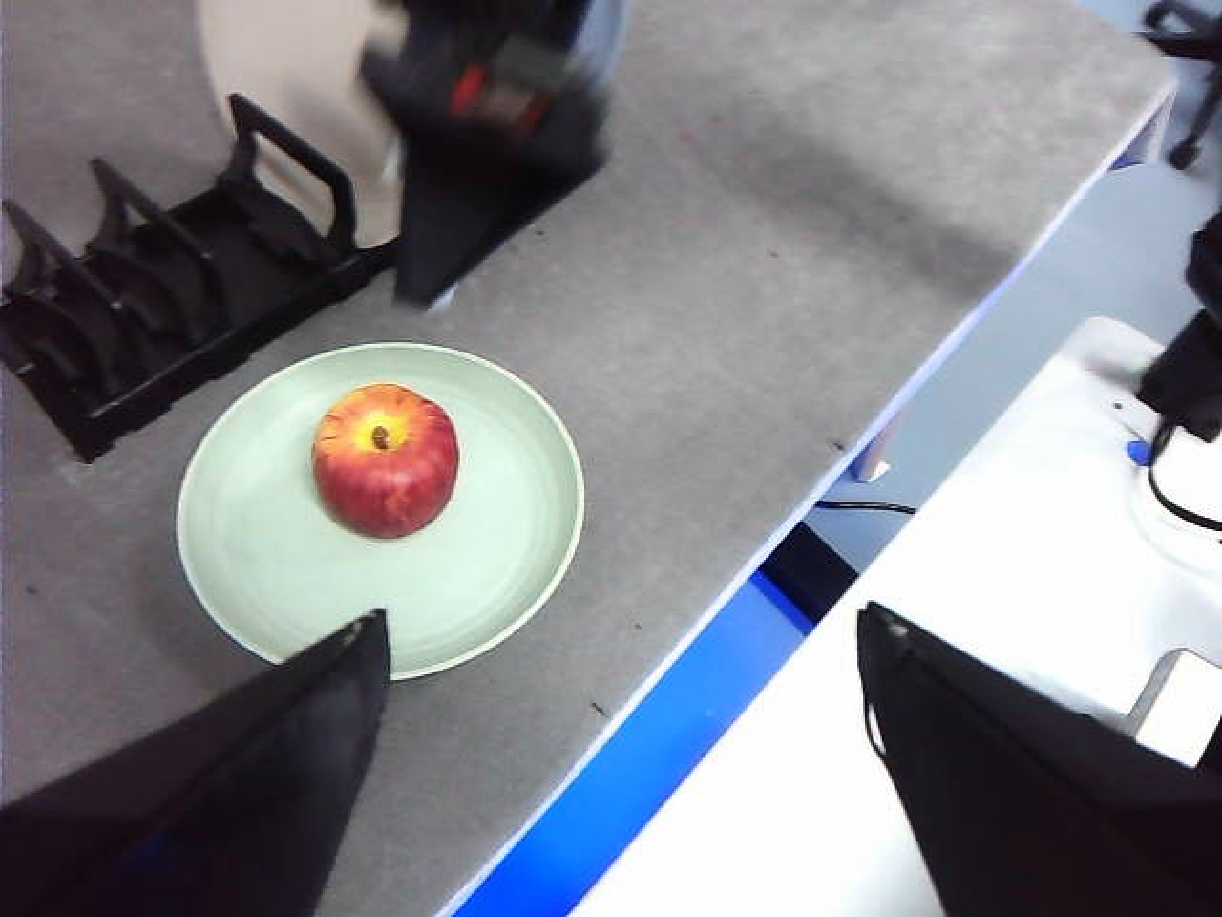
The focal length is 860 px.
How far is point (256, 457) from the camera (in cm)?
46.8
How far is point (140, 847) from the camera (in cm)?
7.4
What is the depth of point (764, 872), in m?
0.398
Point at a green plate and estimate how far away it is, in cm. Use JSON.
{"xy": [277, 572], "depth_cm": 44.1}
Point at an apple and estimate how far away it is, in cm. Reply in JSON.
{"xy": [384, 440], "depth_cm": 41.6}
